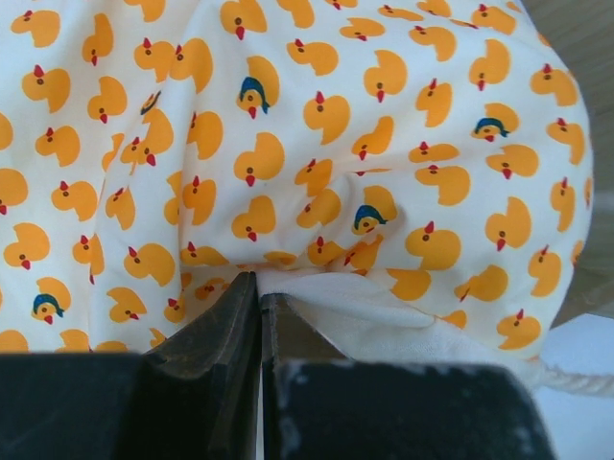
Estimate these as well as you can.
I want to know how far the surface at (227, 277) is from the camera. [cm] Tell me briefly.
About 13.8cm.
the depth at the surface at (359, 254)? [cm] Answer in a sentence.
I'd estimate 13.7cm.
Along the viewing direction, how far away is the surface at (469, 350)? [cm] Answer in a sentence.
The camera is 14.2cm from the surface at (469, 350).
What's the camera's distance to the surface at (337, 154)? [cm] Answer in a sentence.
Its depth is about 13.4cm.
